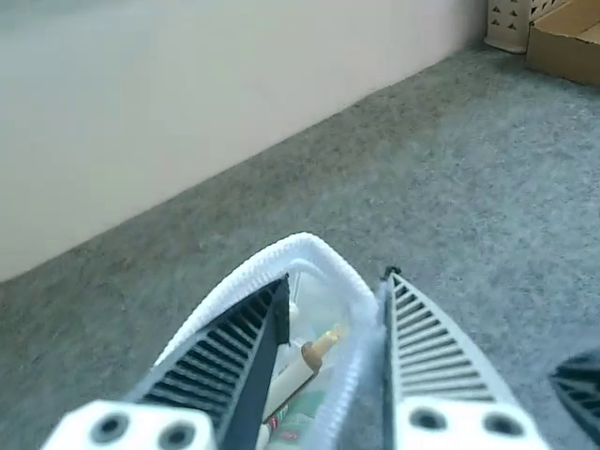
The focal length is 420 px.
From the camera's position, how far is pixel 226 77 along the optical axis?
0.432m

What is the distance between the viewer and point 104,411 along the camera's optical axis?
79 mm

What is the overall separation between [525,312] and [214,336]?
26.7 cm

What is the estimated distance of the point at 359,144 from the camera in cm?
47.3

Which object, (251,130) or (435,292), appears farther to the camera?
(251,130)

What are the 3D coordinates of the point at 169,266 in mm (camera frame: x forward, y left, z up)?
(398, 120, -41)

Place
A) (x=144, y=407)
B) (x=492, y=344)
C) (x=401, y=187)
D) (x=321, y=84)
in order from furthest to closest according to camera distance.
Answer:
(x=321, y=84), (x=401, y=187), (x=492, y=344), (x=144, y=407)

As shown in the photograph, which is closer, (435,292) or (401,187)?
(435,292)

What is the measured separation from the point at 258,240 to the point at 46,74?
8.90 inches

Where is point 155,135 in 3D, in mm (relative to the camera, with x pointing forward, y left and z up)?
(429, 144, 88)

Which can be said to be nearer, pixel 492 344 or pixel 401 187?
pixel 492 344

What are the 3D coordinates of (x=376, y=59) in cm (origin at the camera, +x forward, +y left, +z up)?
(50.8, -9.4, 19.5)

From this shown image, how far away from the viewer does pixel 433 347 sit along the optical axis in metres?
0.097

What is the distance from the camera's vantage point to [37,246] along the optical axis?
43.0 centimetres

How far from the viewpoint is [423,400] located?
0.079m

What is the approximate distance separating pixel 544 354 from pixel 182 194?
0.368m

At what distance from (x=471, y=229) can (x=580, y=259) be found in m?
0.080

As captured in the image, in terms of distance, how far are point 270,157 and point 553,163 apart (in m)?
0.286

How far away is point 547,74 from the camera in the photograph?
19.58 inches

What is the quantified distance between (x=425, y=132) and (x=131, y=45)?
30.5 centimetres

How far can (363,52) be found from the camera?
494 millimetres

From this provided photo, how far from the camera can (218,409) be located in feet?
0.275

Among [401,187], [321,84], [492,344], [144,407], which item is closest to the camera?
[144,407]
